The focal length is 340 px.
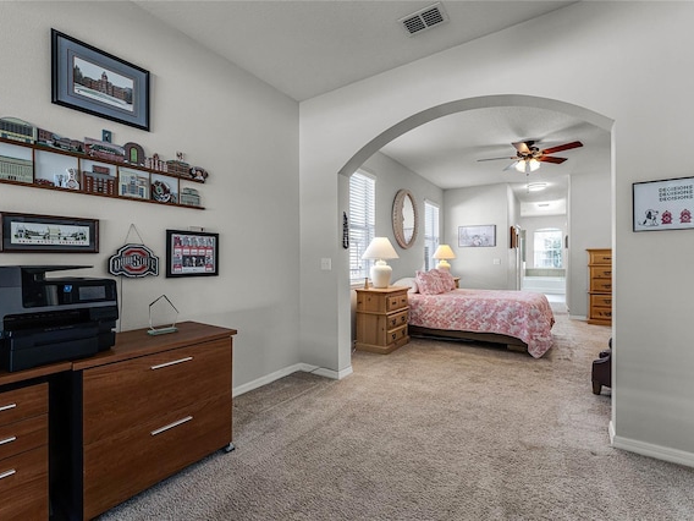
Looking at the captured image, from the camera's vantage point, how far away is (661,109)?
6.31 ft

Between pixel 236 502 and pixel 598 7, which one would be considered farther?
pixel 598 7

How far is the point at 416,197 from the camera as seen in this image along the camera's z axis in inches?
258

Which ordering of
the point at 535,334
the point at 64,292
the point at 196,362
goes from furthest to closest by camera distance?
the point at 535,334 → the point at 196,362 → the point at 64,292

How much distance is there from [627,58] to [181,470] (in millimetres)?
3526

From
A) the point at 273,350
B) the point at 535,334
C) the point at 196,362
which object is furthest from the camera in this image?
the point at 535,334

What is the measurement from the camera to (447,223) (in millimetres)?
8065

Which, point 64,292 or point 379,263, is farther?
point 379,263

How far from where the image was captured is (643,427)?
1.98 metres

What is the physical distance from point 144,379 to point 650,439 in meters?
2.83

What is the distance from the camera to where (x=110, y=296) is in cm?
163

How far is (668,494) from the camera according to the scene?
5.38 ft

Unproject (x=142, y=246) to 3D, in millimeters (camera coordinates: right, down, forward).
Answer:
(-1357, -93, 2280)

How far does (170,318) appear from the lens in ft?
8.03

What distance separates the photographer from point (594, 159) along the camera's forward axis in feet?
18.4

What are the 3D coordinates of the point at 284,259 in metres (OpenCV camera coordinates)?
(-0.62, -0.01, 3.40)

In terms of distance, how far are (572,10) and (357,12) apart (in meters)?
1.41

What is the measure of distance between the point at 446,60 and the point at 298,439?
9.87ft

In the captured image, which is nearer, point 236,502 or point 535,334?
point 236,502

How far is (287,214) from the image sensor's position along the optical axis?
3.43m

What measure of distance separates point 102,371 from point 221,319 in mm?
1279

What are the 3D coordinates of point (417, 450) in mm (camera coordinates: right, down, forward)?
(430, 1159, 2063)

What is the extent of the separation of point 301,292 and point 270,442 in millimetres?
1623
